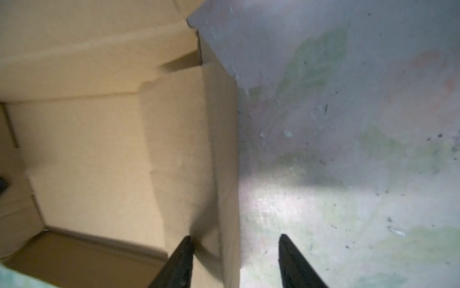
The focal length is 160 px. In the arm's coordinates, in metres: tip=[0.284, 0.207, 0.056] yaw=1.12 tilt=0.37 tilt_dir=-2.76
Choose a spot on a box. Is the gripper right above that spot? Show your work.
Box: pixel (118, 117)
Spot straight below the gripper: (233, 241)
Gap right in the image ≈ -0.116 m
Gap up in the image ≈ 0.064 m
Image right, in the arm's axes = (cos(yaw), sin(yaw)) = (cos(1.12), sin(1.12)) = (0.436, 0.900)
Image up, in the arm's axes = (-sin(yaw), cos(yaw)) = (-0.900, 0.436)
Move = gap right × image right + gap up × image up = -0.116 × (0.436, 0.900) + 0.064 × (-0.900, 0.436) = (-0.108, -0.076) m
Target = tip + move = (0.284, 0.207) + (-0.108, -0.076) = (0.176, 0.131) m
Distance to move = √((-0.108)² + (-0.076)²) = 0.132 m
Lined up (within 0.02 m)? 0.132 ≥ 0.02, so no
